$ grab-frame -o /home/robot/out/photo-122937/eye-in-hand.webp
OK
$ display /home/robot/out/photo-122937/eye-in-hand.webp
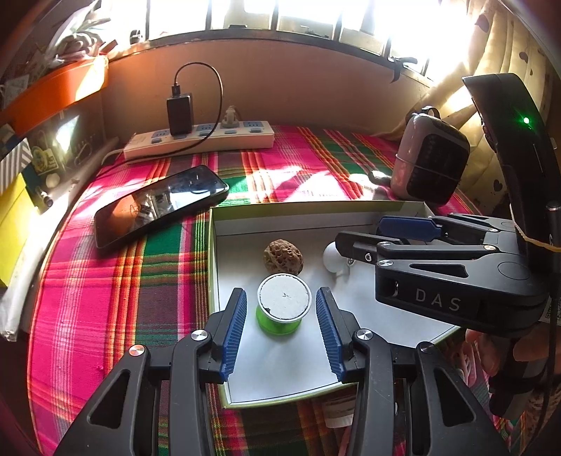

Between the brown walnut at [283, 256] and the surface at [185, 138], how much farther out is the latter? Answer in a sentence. The front-to-back separation from the brown walnut at [283, 256] back to the surface at [185, 138] is 5.2in.
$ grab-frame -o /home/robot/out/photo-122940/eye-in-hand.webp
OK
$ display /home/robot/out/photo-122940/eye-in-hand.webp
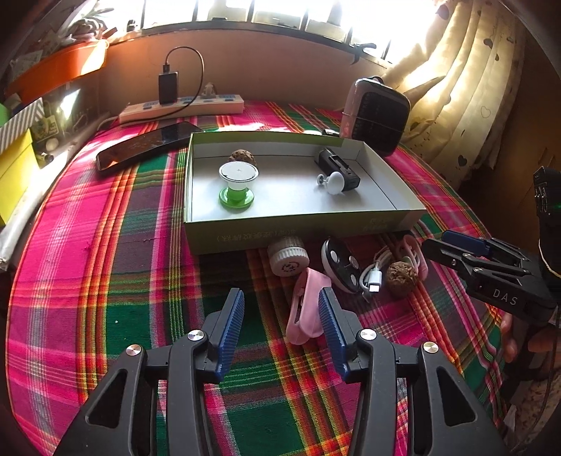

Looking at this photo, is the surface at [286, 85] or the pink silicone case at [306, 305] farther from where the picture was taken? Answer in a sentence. Of the two, the surface at [286, 85] and the pink silicone case at [306, 305], the farther is the surface at [286, 85].
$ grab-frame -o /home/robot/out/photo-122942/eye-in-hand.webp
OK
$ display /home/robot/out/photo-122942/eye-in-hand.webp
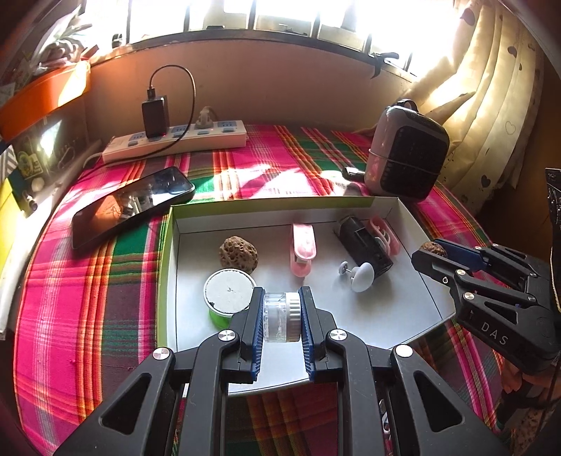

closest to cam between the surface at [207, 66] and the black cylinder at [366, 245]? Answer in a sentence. Between the black cylinder at [366, 245] and the surface at [207, 66], the nearer to the camera turns out to be the black cylinder at [366, 245].
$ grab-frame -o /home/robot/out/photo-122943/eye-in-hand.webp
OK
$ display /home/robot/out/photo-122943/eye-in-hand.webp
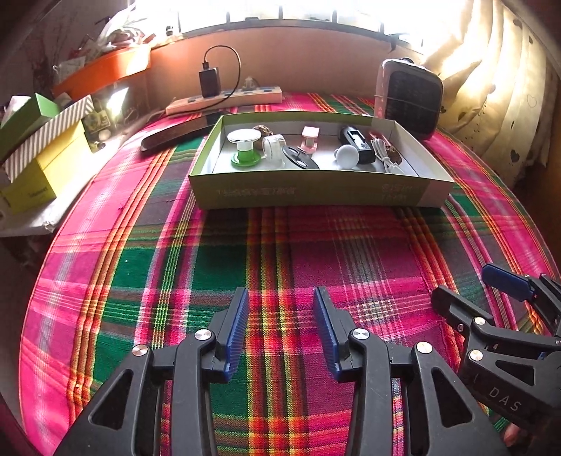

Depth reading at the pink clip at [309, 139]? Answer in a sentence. Seen from the camera, the pink clip at [309, 139] lies at a depth of 8.5in.
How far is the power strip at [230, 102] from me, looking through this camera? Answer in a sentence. The scene depth at the power strip at [230, 102] is 14.7in.
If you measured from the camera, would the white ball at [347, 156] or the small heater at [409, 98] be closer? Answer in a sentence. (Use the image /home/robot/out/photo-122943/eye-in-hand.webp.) In the comparison between the white ball at [347, 156] and the small heater at [409, 98], the closer to the camera is the white ball.
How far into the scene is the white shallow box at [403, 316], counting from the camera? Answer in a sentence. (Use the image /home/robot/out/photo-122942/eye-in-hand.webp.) As far as I can tell, the white shallow box at [403, 316] is 6.4in from the camera.
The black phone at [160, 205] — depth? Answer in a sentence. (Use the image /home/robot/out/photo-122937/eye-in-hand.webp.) The z-distance from the camera to the black phone at [160, 205] is 7.9in.
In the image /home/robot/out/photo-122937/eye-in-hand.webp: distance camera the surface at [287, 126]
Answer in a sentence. The surface at [287, 126] sits 16.6in from the camera.
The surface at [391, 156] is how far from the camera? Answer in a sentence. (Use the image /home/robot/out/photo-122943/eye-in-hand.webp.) Measured from the camera, the surface at [391, 156] is 8.0in away.
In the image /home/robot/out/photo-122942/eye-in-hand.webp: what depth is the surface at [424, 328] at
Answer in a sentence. The camera sees the surface at [424, 328] at a depth of 6.1in.
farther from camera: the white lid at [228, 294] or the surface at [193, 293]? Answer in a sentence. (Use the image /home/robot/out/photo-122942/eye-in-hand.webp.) Between the white lid at [228, 294] and the surface at [193, 293], the object deeper in the scene is the surface at [193, 293].
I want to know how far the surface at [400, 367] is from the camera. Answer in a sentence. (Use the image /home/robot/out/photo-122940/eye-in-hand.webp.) From the lens, the surface at [400, 367] is about 2.4in away.
